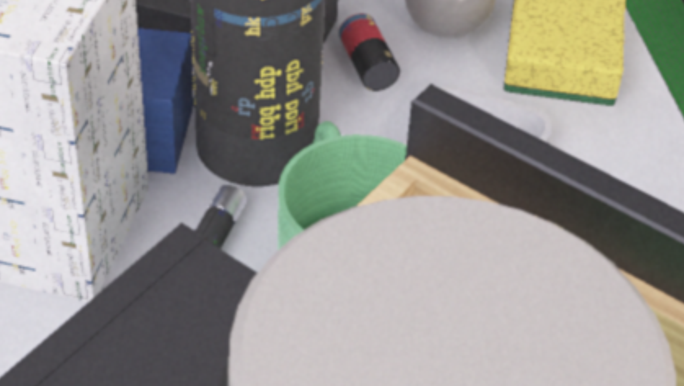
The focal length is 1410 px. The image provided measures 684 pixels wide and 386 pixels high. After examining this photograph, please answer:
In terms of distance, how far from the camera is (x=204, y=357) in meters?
0.38

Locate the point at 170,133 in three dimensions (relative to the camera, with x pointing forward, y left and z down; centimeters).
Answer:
(82.8, 10.1, -3.5)

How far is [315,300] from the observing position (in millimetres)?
224

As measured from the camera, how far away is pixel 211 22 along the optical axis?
0.77 m

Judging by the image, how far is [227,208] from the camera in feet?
2.66

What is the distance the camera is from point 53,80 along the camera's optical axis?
66.4 cm

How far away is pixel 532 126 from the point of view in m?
0.89

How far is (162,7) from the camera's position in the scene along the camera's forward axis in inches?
35.82

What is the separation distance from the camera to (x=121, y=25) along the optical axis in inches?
28.60

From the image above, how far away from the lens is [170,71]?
82.8cm

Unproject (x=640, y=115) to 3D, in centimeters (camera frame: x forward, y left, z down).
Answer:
(90.9, -19.0, -5.0)
